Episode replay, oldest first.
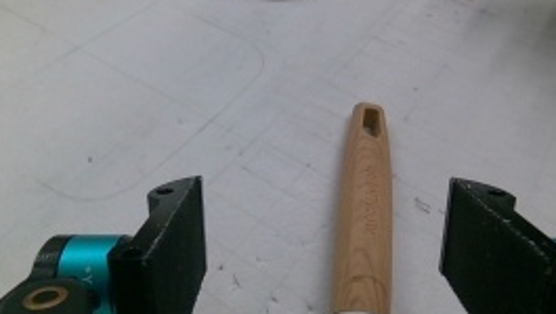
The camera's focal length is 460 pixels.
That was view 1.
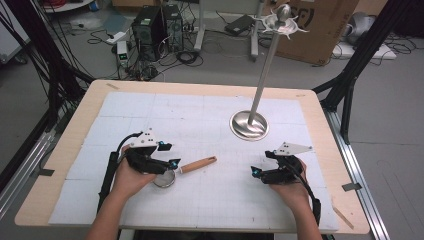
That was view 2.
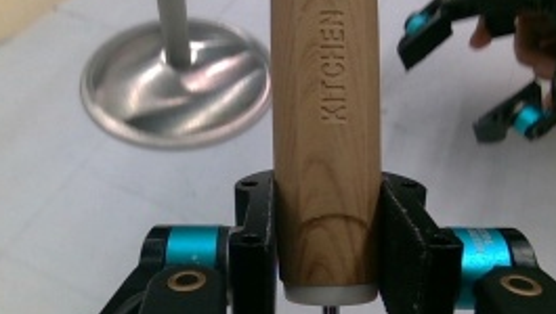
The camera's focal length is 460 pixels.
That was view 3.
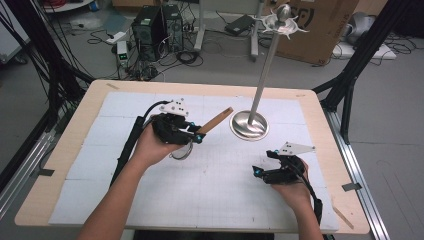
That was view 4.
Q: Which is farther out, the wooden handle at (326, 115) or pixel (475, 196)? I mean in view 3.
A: pixel (475, 196)
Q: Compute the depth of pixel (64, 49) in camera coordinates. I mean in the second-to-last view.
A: 37.3 centimeters
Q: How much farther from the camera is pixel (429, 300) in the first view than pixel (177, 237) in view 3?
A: 9.4 centimeters
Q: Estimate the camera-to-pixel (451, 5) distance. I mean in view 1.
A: 33.1 centimeters
